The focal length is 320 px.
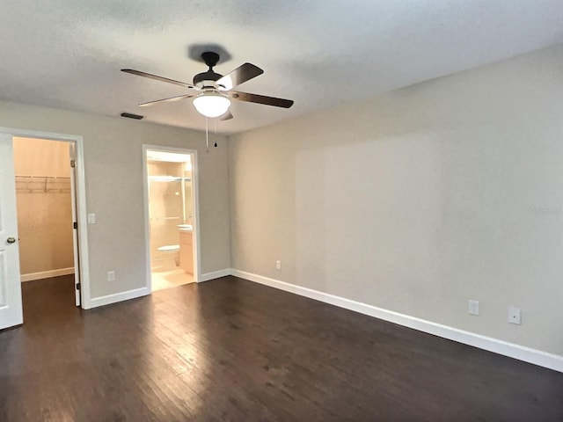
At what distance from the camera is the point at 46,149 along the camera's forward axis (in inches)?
215

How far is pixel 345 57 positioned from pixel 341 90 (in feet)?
2.44

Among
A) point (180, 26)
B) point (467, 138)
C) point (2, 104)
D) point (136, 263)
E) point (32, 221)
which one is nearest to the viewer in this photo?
point (180, 26)

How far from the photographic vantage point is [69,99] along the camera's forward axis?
10.9ft

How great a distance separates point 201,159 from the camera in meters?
5.02

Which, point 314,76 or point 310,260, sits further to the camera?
point 310,260

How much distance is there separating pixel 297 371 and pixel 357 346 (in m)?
0.68

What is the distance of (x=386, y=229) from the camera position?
339cm

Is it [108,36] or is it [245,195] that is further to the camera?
[245,195]

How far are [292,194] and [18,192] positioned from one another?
4.52m

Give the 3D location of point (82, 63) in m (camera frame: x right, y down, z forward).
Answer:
(-1.50, -1.11, 2.45)

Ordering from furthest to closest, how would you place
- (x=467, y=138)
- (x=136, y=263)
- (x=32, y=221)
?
1. (x=32, y=221)
2. (x=136, y=263)
3. (x=467, y=138)

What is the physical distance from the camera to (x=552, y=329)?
2.41 m

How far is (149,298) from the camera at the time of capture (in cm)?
430

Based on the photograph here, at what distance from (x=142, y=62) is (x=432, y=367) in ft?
10.5

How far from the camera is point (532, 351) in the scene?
2500 mm

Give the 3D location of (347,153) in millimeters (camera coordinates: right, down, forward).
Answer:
(749, -659, 3711)

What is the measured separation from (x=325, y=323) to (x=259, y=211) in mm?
2060

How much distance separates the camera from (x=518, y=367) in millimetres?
2455

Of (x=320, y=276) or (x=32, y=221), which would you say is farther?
(x=32, y=221)

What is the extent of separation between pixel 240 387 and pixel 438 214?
7.32 ft

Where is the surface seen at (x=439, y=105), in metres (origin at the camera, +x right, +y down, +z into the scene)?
(1.43, -0.95, 2.94)

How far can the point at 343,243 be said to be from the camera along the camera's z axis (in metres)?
3.80
